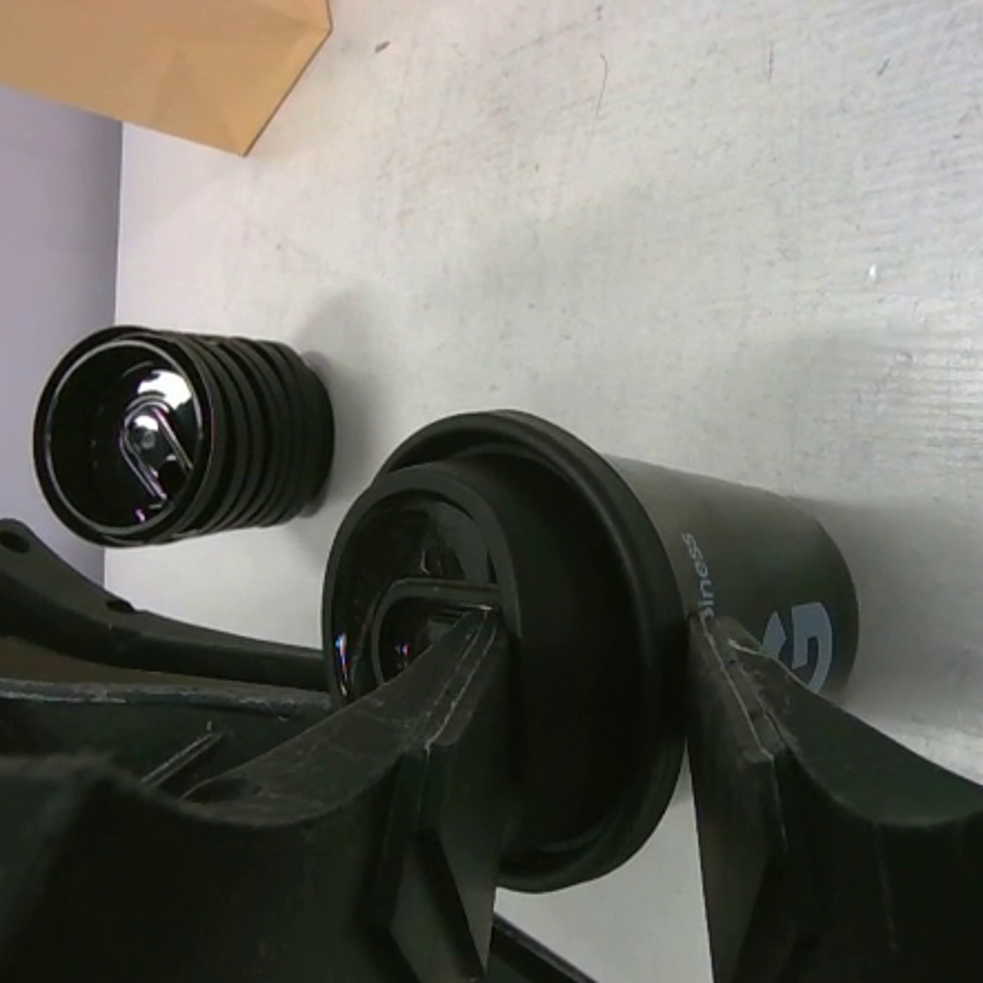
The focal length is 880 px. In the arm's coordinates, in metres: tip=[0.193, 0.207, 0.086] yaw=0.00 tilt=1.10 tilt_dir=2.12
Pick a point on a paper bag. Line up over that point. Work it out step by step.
Paper bag: at (179, 47)
Going straight down, the gripper lands at: (790, 577)
Gap right in the image ~ -0.338 m
Gap up in the image ~ 0.232 m
Image right, in the arm's axes = (cos(yaw), sin(yaw)) = (cos(0.00), sin(0.00)) = (1.000, 0.000)
Image up, in the arm's axes = (-sin(yaw), cos(yaw)) = (0.000, 1.000)
Move = gap right * image right + gap up * image up = -0.338 * (1.000, 0.000) + 0.232 * (0.000, 1.000) = (-0.338, 0.232) m
New position = tip + move = (0.193, 0.207) + (-0.338, 0.232) = (-0.145, 0.439) m
Distance to move = sqrt((-0.338)**2 + 0.232**2) = 0.410 m
Already lined up (within 0.02 m)? 0.410 >= 0.02, so no
